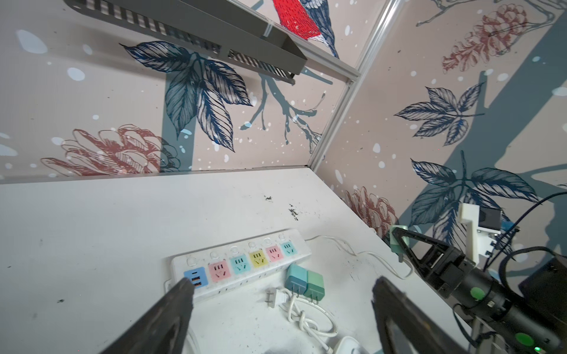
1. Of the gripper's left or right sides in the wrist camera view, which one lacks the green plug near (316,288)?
left
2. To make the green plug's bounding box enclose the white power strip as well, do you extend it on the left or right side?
left
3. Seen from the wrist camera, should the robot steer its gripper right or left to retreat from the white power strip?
right
